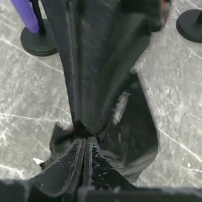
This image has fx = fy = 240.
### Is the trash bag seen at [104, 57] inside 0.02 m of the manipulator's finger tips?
no

